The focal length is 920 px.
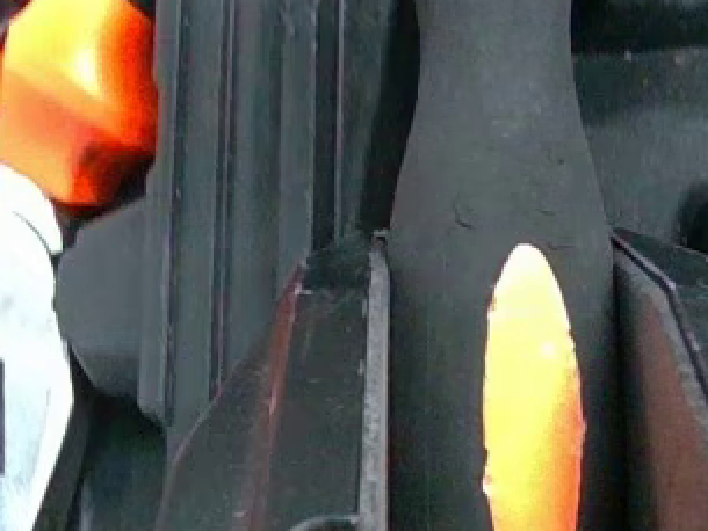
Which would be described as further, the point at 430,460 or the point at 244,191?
the point at 244,191

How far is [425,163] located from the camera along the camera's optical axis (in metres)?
0.081

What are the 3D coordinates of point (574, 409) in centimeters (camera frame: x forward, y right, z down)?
(7.5, 1.8, 1.2)

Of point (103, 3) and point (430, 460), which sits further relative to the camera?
point (103, 3)

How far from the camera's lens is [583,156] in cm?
8.0

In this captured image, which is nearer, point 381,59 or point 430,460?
point 430,460

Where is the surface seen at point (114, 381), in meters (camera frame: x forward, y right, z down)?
(0.105, -0.027, 0.013)

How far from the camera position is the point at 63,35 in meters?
0.104

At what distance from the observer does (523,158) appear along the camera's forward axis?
78mm

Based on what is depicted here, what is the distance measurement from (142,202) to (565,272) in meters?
0.050

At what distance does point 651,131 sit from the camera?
101 mm

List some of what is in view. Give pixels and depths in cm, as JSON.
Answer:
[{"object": "screwdriver", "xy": [507, 353], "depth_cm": 7.4}]

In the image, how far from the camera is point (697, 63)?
0.327 ft

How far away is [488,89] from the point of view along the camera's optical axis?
80mm

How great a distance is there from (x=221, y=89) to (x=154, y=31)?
0.054 ft

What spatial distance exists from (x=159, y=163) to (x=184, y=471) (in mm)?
45

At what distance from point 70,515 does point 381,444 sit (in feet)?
0.213

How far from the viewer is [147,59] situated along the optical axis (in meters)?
0.107
